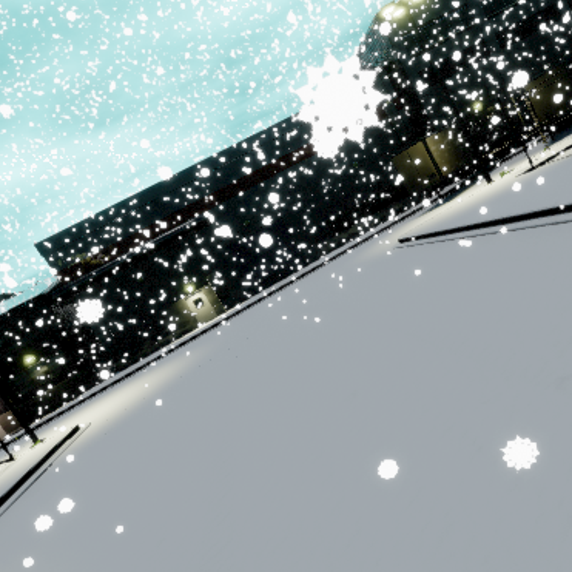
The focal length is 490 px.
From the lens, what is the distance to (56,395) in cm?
3904

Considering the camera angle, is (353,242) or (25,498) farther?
(353,242)

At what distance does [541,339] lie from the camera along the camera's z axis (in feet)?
17.8

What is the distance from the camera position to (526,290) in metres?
7.29

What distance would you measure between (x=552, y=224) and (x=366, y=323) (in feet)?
15.5

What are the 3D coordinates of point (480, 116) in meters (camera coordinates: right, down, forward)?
(14.66, -12.70, 35.55)

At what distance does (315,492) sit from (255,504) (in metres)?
0.93

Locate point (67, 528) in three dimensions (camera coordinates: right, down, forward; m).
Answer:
(-3.74, 4.25, 9.20)

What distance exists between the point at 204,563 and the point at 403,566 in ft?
8.35

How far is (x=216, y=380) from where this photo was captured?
1496 cm

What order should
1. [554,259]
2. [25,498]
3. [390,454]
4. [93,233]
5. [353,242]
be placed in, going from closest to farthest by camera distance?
[390,454] < [554,259] < [25,498] < [353,242] < [93,233]

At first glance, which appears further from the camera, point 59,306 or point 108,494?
point 59,306

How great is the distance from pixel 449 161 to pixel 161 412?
23.3 m

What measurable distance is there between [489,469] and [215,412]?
26.8 ft

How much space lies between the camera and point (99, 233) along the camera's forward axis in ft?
129

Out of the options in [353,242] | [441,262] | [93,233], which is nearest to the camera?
[441,262]

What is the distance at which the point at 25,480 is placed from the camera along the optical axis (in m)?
15.9

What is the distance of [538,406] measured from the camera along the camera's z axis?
14.0 ft

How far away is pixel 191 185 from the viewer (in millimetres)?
39817

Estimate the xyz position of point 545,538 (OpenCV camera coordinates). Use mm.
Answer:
(1654, 1617, 2885)

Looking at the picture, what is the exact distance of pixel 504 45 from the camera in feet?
136

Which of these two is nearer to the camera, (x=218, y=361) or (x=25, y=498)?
(x=25, y=498)

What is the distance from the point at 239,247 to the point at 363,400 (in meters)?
34.3
